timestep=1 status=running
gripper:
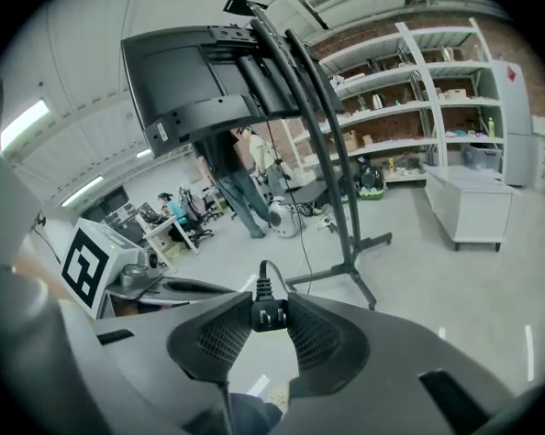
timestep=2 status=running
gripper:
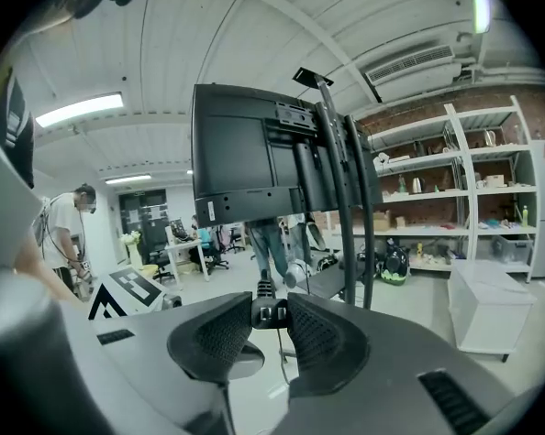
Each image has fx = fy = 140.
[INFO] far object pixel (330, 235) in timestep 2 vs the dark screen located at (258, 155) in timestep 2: pixel (330, 235) in timestep 2
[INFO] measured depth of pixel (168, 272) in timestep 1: 2.04 metres
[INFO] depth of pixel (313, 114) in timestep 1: 0.48 metres
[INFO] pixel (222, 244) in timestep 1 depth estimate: 2.22 metres
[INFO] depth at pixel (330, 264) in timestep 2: 1.69 metres
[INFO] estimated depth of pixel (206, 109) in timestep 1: 0.36 metres
